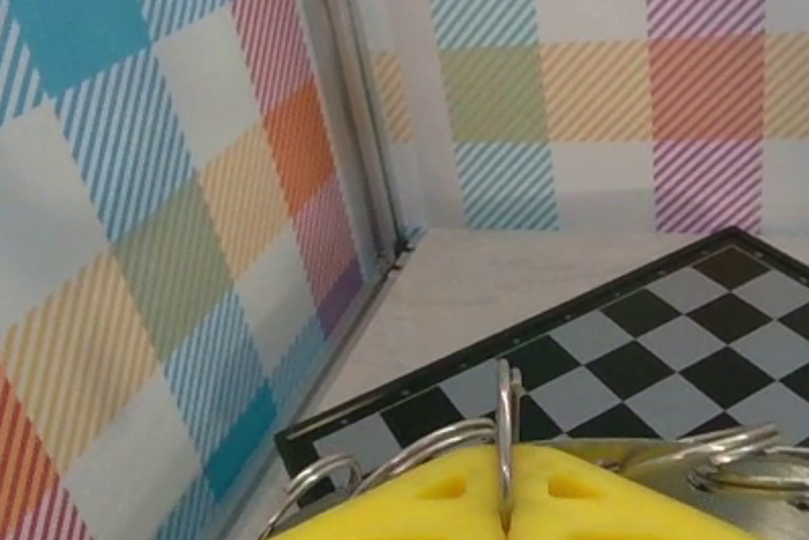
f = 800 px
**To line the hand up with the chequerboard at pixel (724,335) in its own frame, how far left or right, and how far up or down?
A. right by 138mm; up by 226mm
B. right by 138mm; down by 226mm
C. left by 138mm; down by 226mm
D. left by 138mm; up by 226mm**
B

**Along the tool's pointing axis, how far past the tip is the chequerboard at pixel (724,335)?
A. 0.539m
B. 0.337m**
B

